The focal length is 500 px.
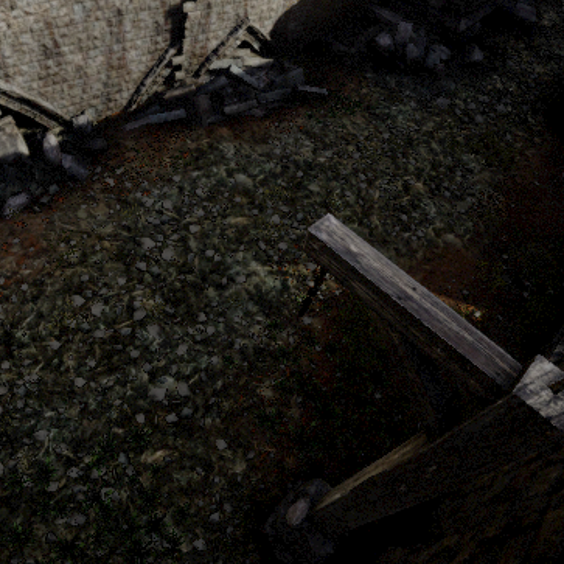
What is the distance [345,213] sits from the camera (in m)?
8.92

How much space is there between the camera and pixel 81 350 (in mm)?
6852

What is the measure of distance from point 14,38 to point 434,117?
320 inches

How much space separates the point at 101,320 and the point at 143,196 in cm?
235

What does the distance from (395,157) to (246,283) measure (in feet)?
14.0

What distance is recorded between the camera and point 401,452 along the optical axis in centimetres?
351

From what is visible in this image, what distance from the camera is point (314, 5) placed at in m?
10.1

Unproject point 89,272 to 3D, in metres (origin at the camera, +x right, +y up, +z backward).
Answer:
(-2.95, 0.16, -7.43)

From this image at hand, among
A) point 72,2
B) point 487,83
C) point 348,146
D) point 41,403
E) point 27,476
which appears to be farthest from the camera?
point 487,83

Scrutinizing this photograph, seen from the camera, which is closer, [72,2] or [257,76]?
[72,2]

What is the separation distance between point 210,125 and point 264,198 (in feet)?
6.61

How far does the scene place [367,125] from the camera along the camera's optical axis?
33.4 feet

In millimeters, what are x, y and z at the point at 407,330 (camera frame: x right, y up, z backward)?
(644, -239, -2635)

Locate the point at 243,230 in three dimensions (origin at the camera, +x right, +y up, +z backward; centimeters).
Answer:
(-67, 89, -832)

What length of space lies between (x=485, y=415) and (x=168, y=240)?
6254 mm

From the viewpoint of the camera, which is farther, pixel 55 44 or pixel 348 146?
pixel 348 146

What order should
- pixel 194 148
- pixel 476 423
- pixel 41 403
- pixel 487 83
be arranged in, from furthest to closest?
pixel 487 83 → pixel 194 148 → pixel 41 403 → pixel 476 423

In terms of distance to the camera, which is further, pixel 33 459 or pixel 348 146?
pixel 348 146

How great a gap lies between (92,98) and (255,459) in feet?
22.0

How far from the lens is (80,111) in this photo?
8.64 metres

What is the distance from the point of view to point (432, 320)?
8.36 feet

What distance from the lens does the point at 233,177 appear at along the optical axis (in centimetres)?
881

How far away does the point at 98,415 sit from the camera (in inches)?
256
